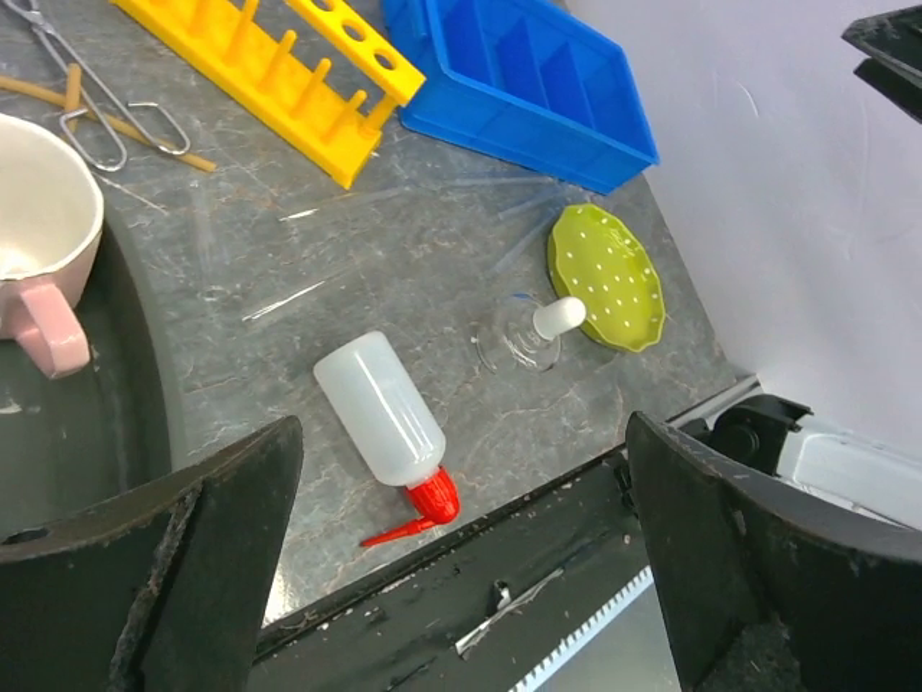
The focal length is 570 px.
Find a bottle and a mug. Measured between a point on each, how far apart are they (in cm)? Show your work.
Bottle: at (363, 378), depth ≈ 39.6 cm
Mug: at (49, 191), depth ≈ 28.1 cm
Difference in the image plane ≈ 17.0 cm
Depth difference = 39.6 - 28.1 = 11.5 cm
Total distance = √(difference in the image plane² + depth difference²) = √(17.0² + 11.5²) = 20.5 cm
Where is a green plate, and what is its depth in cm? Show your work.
Location: (600, 265)
Edges: (562, 216), (651, 343)
Size in pixels = √((651 - 562)² + (343 - 216)²) = 155 px
Real size ≈ 19.0 cm
Depth = focal length × real size / size in pixels = 570 × 19.0 / 155 = 69.9 cm
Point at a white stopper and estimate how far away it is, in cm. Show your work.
Location: (565, 313)
Edges: (537, 328), (584, 304)
Size in pixels = √((584 - 537)² + (328 - 304)²) = 53 px
Real size ≈ 4.5 cm
Depth = focal length × real size / size in pixels = 570 × 4.5 / 53 = 48.4 cm
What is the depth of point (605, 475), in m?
0.584
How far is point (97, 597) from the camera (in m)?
0.067
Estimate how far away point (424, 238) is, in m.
0.547
